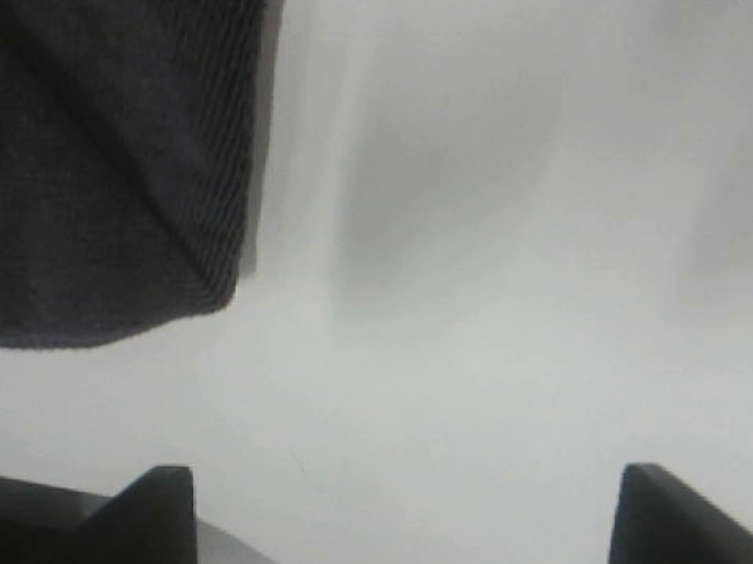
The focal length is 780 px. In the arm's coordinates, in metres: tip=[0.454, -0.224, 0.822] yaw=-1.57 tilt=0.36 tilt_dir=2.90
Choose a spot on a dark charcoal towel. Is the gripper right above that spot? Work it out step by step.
Dark charcoal towel: at (76, 106)
Going straight down, the gripper lands at: (428, 246)
Error right in the picture ≈ -0.070 m
Error up in the picture ≈ 0.032 m
Picture right, in the arm's axes = (cos(yaw), sin(yaw)) = (cos(-1.57), sin(-1.57)) = (0.001, -1.000)
Picture up, in the arm's axes = (-sin(yaw), cos(yaw)) = (1.000, 0.001)
Move = error right × picture right + error up × picture up = -0.070 × (0.001, -1.000) + 0.032 × (1.000, 0.001) = (0.032, 0.070) m
Goal = tip + move = (0.454, -0.224) + (0.032, 0.070) = (0.486, -0.154) m
Length of the move = √(0.032² + 0.070²) = 0.077 m
Lined up (within 0.02 m)? 0.077 ≥ 0.02, so no
